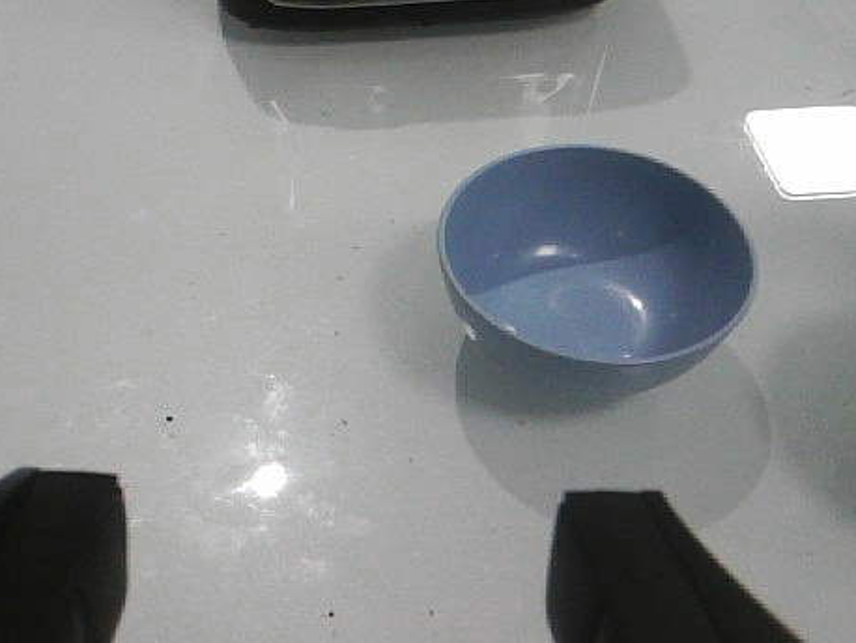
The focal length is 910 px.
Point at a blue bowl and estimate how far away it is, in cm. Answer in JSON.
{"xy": [597, 270], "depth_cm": 45.3}
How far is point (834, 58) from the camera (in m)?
0.576
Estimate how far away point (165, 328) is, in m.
0.443
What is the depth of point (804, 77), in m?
0.565
